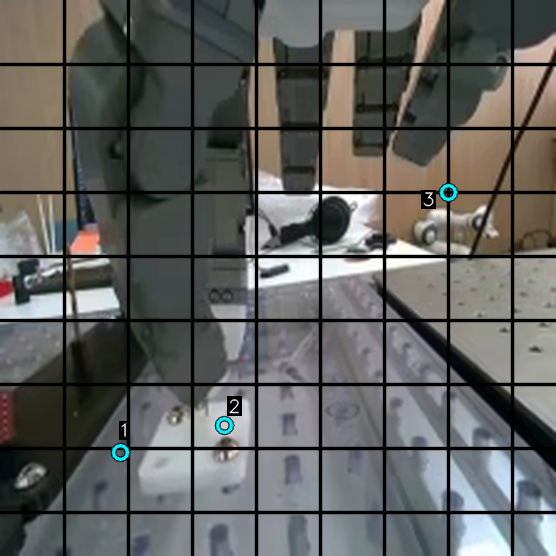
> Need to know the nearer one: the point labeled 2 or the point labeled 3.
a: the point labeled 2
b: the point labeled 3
a
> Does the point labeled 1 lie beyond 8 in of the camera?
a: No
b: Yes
a
